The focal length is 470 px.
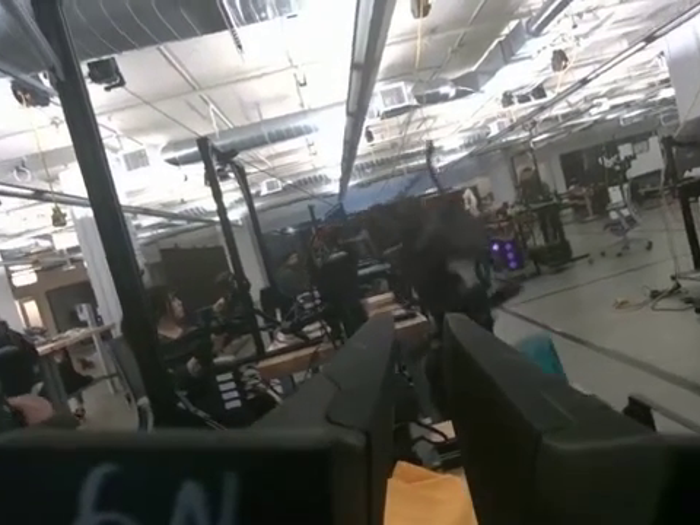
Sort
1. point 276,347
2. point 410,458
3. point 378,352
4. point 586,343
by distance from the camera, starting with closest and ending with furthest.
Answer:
point 378,352, point 410,458, point 276,347, point 586,343

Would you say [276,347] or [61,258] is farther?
[61,258]

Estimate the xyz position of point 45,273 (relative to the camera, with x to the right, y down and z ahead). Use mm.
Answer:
(-2651, 94, 4267)

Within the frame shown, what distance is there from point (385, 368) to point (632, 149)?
16.211 feet

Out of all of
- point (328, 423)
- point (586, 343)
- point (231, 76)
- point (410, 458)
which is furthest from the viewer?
point (231, 76)

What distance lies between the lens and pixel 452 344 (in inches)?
3.71

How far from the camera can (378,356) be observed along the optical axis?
0.273ft

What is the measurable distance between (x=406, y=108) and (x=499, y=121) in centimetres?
89.8

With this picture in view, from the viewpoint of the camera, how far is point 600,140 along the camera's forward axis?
4.224m

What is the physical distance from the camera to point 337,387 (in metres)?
0.071

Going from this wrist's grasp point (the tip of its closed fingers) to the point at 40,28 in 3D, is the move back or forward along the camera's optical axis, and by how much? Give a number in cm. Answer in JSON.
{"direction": "forward", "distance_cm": 58.8}

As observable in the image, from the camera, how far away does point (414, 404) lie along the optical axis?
2.715ft

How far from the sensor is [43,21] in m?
0.697

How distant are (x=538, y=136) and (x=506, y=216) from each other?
0.807 metres

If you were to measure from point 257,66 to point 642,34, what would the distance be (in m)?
3.109

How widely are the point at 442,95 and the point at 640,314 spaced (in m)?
2.634

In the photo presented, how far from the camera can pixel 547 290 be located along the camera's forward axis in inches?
164.38

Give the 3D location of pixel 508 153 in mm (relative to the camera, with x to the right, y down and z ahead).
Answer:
(1511, -1037, 4410)

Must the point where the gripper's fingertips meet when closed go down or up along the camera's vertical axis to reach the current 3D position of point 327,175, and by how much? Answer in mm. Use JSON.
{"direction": "up", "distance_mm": 838}

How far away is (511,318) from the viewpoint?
367.0cm

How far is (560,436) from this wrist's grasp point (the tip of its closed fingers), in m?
0.053

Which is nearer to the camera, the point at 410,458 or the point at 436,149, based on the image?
the point at 410,458

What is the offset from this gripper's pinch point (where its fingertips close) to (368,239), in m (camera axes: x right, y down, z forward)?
(0.011, -0.052, 0.595)

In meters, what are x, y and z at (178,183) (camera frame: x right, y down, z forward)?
(-1.547, -0.723, 4.374)

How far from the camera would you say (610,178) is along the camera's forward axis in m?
4.219

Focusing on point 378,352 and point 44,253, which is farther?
point 44,253

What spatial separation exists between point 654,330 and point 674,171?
1.178 metres
